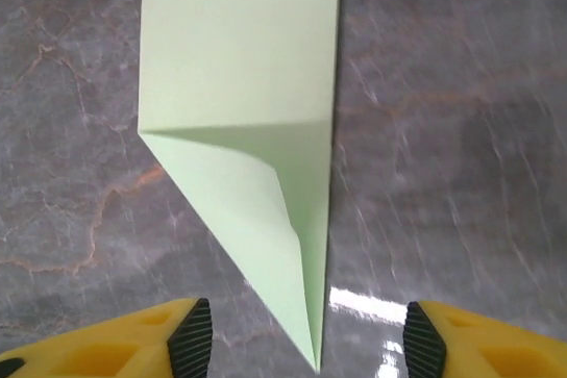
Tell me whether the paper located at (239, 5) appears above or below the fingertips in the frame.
The paper located at (239, 5) appears above the fingertips in the frame.
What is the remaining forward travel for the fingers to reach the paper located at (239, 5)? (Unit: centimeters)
Roughly 11.8 cm ahead of the tips.
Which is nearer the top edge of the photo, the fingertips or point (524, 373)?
The fingertips are closer to the top edge than point (524, 373).
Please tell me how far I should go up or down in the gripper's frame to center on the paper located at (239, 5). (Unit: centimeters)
Go 5.7 cm up.
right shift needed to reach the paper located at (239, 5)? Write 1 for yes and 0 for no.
0
